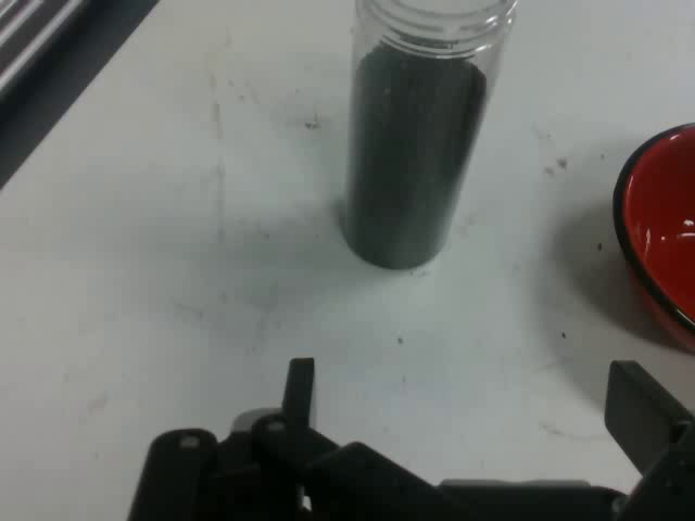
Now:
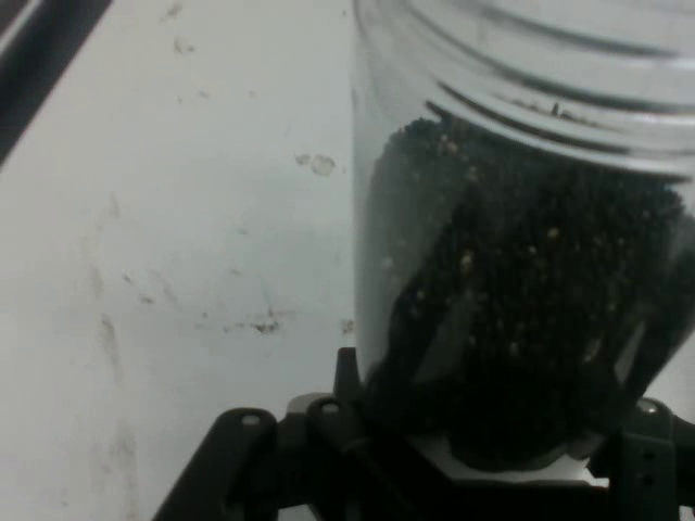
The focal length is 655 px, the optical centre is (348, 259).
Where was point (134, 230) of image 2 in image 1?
[238, 55]
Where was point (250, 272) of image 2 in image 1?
[306, 93]
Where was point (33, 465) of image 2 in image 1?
[168, 170]
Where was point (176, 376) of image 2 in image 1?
[253, 141]
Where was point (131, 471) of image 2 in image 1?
[223, 183]
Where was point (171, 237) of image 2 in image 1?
[260, 63]
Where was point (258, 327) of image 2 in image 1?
[307, 124]
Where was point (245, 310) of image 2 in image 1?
[300, 114]
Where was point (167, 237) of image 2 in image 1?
[258, 63]
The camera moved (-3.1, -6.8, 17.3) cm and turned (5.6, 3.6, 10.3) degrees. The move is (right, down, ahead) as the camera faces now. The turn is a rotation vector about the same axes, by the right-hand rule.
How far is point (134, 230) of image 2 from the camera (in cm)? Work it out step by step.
Match in image 1: (238, 55)
Lens distortion: small
Without the rotation = (238, 55) rotated by (-5.6, -3.6, -10.3) degrees = (170, 147)
Shift in y = 147 - 230 = -83 px
Pixels from centre = 147 - 259 = -112 px
Depth = (focal length * move down - pixels from centre * move ahead) / shift = (655 * (-6.8) - (-112) * 17.3) / (-83) = (-4454 - (-1937.6)) / (-83) = -2516.4 / (-83) = 30.3 cm
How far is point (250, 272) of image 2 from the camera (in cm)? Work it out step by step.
Match in image 1: (306, 93)
Lens distortion: small
Without the rotation = (306, 93) rotated by (-5.6, -3.6, -10.3) degrees = (243, 172)
Shift in y = 172 - 272 = -100 px
Pixels from centre = 172 - 259 = -87 px
Depth = (focal length * move down - pixels from centre * move ahead) / shift = (655 * (-6.8) - (-87) * 17.3) / (-100) = (-4454 - (-1505.1)) / (-100) = -2948.9 / (-100) = 29.5 cm
